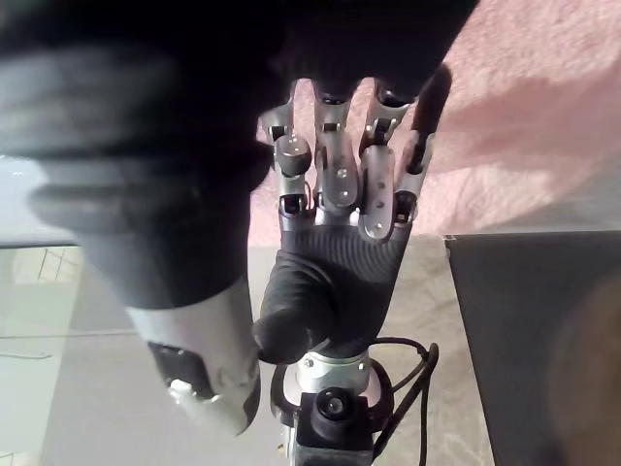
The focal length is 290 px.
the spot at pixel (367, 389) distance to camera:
23.9 cm.
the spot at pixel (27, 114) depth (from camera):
3.7 cm.
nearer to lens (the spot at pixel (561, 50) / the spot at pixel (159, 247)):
The spot at pixel (159, 247).
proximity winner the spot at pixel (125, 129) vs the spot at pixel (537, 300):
The spot at pixel (125, 129).
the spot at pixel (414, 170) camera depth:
16.3 cm.
